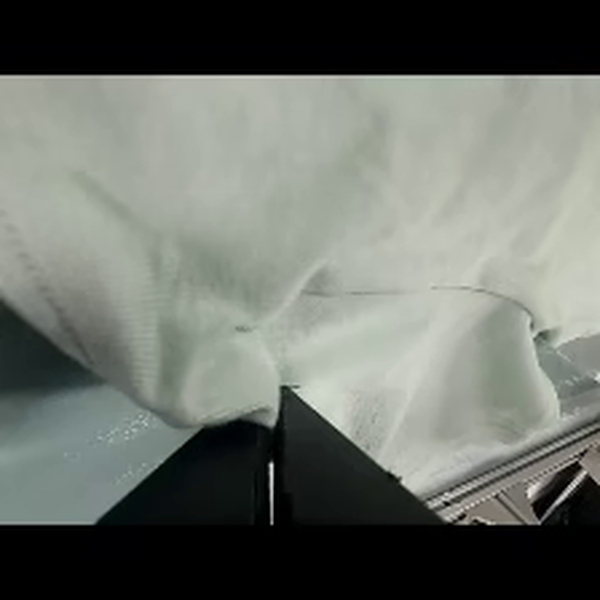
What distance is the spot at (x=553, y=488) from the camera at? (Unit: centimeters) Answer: Approximately 55.6cm
